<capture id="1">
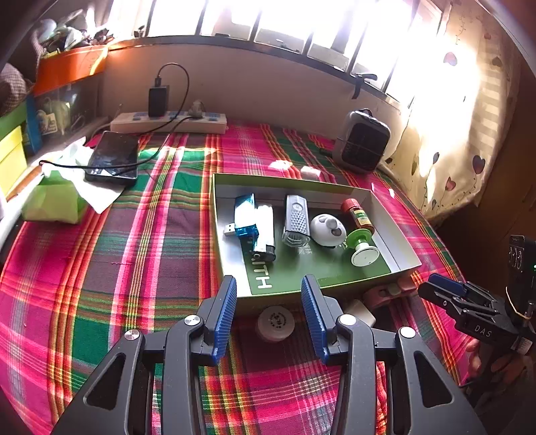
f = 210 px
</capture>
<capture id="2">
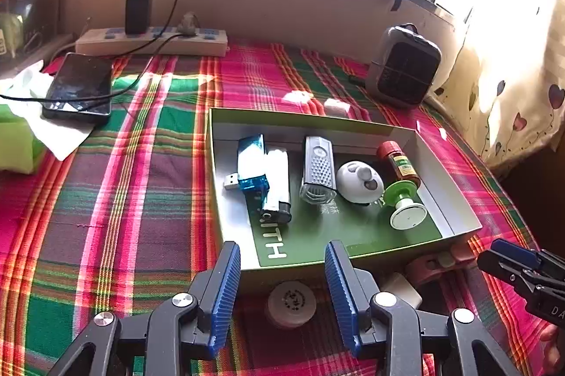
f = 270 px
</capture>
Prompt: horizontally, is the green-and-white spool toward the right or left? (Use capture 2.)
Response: right

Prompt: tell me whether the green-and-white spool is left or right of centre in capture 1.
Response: right

